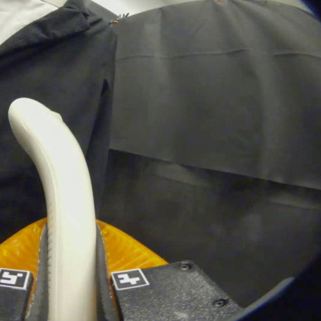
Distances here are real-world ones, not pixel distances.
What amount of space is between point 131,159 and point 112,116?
0.187m

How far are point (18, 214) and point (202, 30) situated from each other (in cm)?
71.5

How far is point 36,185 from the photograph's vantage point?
203 millimetres

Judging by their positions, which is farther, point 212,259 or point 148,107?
point 148,107

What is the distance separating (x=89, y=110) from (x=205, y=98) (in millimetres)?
315

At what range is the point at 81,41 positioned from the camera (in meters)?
0.229

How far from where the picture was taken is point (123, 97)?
601mm

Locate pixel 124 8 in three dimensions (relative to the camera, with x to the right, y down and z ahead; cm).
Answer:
(-8.3, -108.2, 85.7)

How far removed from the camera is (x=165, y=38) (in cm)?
55.5

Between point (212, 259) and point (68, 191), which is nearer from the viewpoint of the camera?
point (68, 191)

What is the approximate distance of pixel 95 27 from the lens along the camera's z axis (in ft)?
0.829

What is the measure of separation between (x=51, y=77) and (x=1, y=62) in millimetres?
73

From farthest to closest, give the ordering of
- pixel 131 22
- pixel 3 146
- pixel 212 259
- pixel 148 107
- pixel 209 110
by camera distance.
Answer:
pixel 131 22 → pixel 148 107 → pixel 209 110 → pixel 212 259 → pixel 3 146

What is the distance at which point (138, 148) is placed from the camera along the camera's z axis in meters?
0.535

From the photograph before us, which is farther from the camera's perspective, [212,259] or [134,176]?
[134,176]

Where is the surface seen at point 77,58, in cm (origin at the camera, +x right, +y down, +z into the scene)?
(-10.7, -17.3, 22.9)

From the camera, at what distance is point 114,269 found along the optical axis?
0.076 m

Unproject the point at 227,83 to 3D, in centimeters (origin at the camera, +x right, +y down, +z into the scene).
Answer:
(19.4, -20.7, 43.8)

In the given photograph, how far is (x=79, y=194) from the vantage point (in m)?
0.103

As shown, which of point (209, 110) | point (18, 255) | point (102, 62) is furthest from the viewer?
point (209, 110)

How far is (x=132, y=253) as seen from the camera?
9.3 cm

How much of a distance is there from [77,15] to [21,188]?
0.309 m

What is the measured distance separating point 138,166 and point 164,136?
0.117 m
